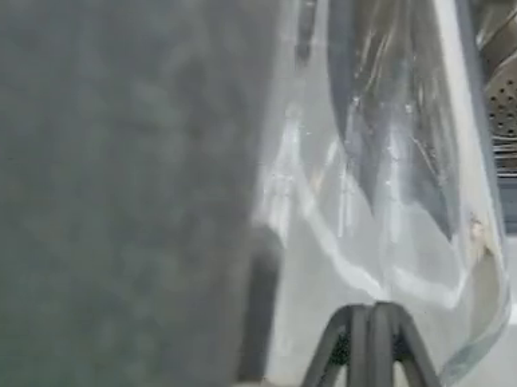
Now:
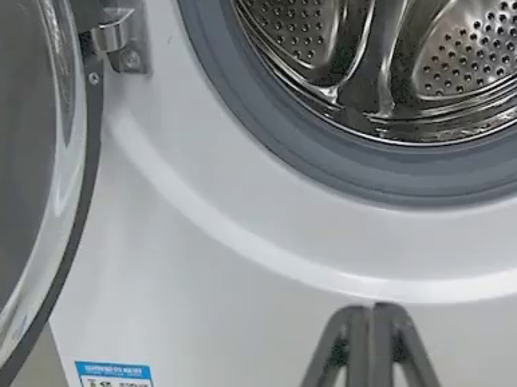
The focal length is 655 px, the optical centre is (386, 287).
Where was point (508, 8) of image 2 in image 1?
out of view
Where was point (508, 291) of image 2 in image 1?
out of view
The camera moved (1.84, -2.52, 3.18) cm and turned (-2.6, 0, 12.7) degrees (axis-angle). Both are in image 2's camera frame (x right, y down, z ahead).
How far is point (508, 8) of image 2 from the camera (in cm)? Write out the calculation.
In image 1: out of view, so can't triangulate
Depth ~ 76.4 cm
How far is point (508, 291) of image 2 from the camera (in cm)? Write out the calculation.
In image 1: out of view, so can't triangulate
Depth ~ 53.1 cm
